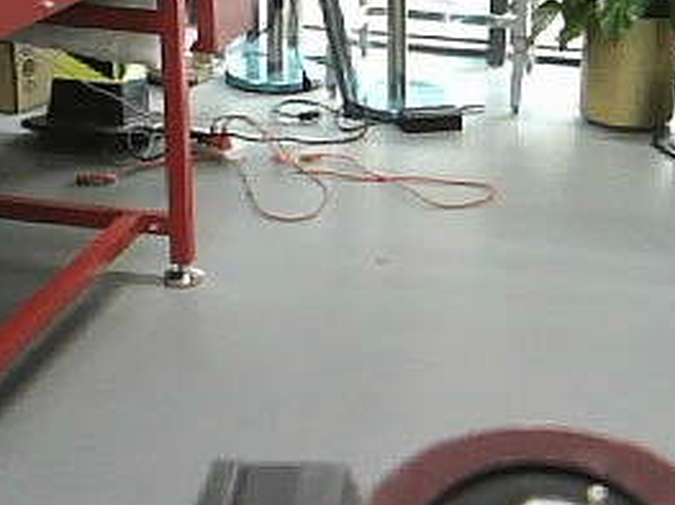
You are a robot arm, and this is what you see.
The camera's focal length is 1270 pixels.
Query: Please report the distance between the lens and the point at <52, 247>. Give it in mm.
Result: 2763 millimetres from the camera.
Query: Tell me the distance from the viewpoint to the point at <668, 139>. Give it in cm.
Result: 328.7 centimetres from the camera.
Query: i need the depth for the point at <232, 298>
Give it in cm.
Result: About 254.7 centimetres from the camera.
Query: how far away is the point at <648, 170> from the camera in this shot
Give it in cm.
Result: Roughly 315.0 centimetres.
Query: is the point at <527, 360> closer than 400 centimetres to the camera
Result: Yep.
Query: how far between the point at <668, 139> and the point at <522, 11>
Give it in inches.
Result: approx 21.6 inches
